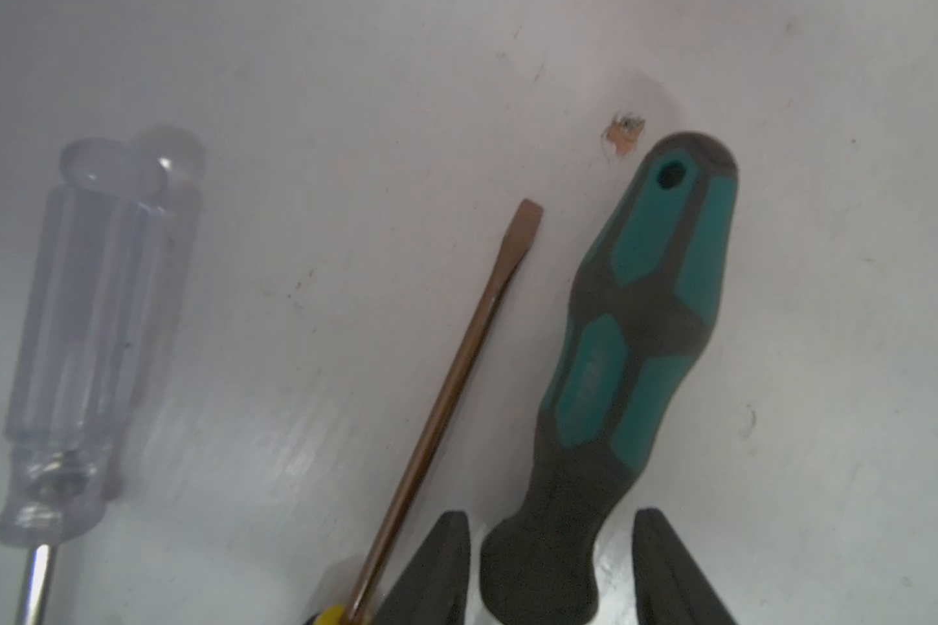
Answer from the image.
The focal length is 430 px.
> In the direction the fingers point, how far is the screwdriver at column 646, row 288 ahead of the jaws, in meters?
~0.012 m
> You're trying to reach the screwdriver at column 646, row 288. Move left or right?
right
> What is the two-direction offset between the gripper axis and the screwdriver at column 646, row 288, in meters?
0.025 m right; 0.046 m up
